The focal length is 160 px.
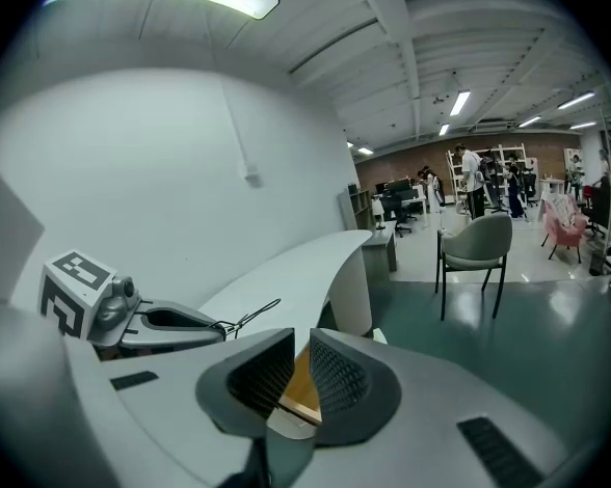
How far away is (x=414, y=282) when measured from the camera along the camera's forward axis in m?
1.429

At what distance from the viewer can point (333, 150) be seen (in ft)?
5.988

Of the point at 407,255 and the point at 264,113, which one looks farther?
the point at 407,255

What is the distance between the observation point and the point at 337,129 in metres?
2.004

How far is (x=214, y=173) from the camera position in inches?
30.12

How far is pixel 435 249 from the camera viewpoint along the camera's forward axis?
230.9 centimetres

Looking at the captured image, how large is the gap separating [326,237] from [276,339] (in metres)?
1.100

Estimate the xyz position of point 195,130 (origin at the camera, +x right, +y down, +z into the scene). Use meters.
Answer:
(-0.601, -0.640, 0.668)

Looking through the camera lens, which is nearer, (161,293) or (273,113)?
(161,293)

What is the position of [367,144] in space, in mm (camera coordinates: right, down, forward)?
(2028, -3278, 4581)

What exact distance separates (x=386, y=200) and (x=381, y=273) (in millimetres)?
2332

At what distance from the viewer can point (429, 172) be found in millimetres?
4228

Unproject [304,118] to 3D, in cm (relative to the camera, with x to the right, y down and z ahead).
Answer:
(-0.1, -132.0, 143.2)

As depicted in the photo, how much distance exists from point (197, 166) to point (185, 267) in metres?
0.522

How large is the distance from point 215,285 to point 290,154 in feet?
3.734

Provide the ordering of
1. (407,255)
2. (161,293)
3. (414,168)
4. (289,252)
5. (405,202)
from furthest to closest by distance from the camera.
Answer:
(414,168) → (405,202) → (407,255) → (289,252) → (161,293)

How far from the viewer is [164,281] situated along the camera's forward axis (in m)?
0.553

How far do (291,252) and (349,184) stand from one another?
1.395 m

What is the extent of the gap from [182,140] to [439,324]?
2.005 metres

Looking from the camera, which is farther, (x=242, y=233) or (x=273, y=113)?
(x=273, y=113)

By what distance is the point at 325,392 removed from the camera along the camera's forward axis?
0.077 m

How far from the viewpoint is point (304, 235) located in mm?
1302

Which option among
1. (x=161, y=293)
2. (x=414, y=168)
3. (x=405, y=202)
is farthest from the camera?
(x=414, y=168)
